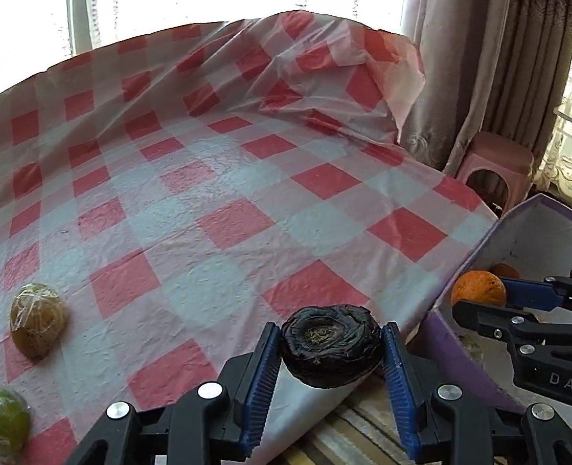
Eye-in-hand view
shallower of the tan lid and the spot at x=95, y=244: Tan lid not visible
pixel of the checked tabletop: x=239, y=222
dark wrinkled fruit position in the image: x=330, y=346
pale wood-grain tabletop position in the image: Not in frame
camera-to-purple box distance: 35.6 cm
